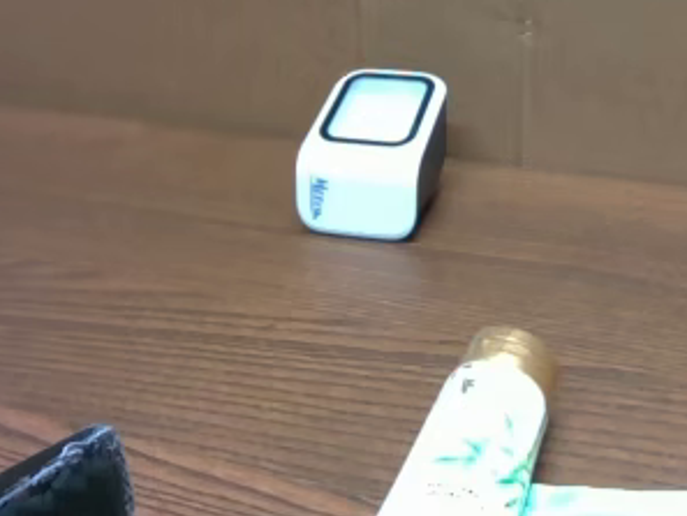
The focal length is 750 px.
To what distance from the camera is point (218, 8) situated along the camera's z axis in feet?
2.327

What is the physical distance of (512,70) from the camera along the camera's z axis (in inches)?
23.78

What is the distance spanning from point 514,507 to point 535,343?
8.7cm

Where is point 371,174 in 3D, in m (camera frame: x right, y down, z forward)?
(0.021, -0.057, 0.517)

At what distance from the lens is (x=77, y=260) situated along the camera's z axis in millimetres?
553

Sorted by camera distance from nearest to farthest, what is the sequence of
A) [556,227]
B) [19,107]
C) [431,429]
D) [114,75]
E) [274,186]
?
[431,429] < [556,227] < [274,186] < [114,75] < [19,107]

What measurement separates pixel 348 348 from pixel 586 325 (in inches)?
5.44

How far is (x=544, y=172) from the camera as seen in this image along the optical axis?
0.618 metres

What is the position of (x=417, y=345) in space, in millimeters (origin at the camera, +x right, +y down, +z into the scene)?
(43, 49, 428)

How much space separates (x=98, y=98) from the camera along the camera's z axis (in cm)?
83.4

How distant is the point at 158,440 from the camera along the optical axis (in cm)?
38.6

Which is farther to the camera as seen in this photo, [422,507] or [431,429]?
[431,429]

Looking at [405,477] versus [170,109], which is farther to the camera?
[170,109]

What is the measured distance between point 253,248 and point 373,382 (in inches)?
6.93

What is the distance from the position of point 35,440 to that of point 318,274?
0.186m

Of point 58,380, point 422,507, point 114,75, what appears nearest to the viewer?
point 422,507

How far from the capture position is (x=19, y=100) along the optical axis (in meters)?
0.887

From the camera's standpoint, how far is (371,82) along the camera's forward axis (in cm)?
57.4

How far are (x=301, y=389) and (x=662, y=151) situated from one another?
361mm

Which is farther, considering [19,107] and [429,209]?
[19,107]

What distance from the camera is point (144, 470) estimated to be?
1.214 feet

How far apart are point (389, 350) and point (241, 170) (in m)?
0.296

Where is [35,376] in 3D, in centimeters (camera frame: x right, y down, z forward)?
(-15.9, 6.1, 44.1)
